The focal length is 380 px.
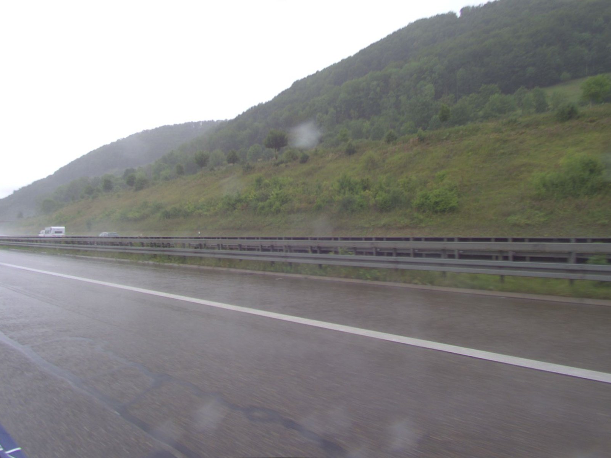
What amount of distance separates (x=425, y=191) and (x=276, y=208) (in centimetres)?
1942

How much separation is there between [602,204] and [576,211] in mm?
2098

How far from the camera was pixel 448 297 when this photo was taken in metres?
9.69

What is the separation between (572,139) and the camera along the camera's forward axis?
40402 millimetres

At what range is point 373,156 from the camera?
175 ft

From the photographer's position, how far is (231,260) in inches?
602

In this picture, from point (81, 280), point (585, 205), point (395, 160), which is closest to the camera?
point (81, 280)

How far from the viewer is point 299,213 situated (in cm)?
4600

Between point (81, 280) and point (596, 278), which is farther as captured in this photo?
point (81, 280)

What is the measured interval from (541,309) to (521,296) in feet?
1.45

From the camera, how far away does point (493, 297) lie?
8974 millimetres

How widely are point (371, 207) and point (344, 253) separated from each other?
1124 inches

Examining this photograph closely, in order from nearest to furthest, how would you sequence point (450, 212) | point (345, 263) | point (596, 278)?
point (596, 278) < point (345, 263) < point (450, 212)

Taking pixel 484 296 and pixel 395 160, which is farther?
pixel 395 160

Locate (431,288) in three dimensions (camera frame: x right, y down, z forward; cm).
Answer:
(316, 147, 982)

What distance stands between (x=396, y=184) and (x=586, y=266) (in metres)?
37.5

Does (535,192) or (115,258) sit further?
(535,192)

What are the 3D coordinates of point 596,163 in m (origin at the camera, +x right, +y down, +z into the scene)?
(22.30, -4.91, 30.59)

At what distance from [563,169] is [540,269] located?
2938 cm

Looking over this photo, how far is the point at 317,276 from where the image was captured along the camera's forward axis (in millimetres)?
12162

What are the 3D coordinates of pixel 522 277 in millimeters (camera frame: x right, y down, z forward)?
(4971, 1077, 9072)

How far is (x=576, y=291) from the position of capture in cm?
818

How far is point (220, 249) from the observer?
52.0ft
